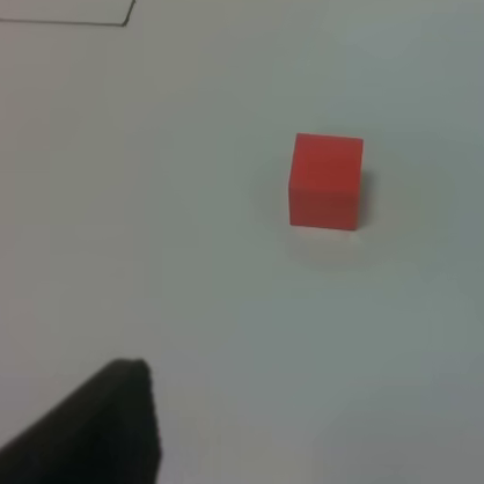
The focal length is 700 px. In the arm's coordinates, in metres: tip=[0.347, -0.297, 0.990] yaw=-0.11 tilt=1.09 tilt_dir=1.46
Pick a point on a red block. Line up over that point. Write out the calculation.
Red block: at (325, 182)
Where the gripper would land: below the image
Gap right in the image: about -0.007 m
Gap up in the image: about 0.208 m
Image right, in the arm's axes = (cos(yaw), sin(yaw)) = (cos(-0.11), sin(-0.11)) = (0.994, -0.110)
Image up, in the arm's axes = (-sin(yaw), cos(yaw)) = (0.110, 0.994)
Move = gap right * image right + gap up * image up = -0.007 * (0.994, -0.110) + 0.208 * (0.110, 0.994) = (0.016, 0.208) m
Target = tip + move = (0.347, -0.297) + (0.016, 0.208) = (0.363, -0.089) m
Length of the move = sqrt(0.016^2 + 0.208^2) = 0.209 m
Lined up already (within 0.02 m)? 0.209 >= 0.02, so no
